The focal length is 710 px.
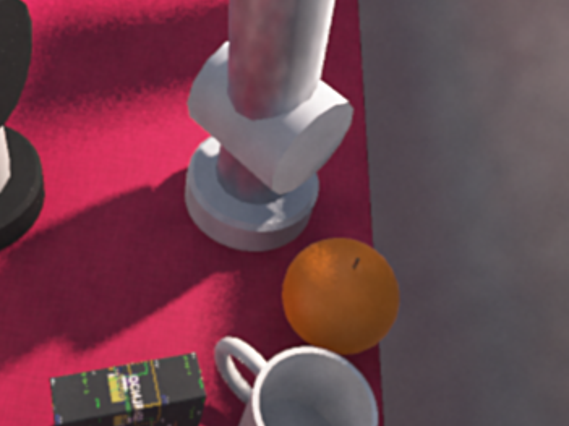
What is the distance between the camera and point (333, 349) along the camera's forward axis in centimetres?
48.4

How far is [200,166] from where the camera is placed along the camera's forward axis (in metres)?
0.55

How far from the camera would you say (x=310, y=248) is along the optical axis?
496 mm

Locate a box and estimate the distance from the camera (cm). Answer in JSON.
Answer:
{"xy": [127, 407], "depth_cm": 39.5}

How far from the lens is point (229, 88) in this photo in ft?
1.52

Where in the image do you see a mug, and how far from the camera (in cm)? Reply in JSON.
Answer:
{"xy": [300, 420], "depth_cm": 48.2}

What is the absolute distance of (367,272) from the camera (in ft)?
1.57

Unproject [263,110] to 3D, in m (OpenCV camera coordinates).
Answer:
(-0.014, -0.066, 0.455)

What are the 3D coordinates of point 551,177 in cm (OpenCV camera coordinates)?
(18.4, -2.6, 52.1)

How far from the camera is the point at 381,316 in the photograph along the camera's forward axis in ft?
1.56

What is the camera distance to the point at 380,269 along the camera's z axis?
484mm

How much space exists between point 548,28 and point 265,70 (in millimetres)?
251

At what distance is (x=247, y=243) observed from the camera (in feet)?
1.79
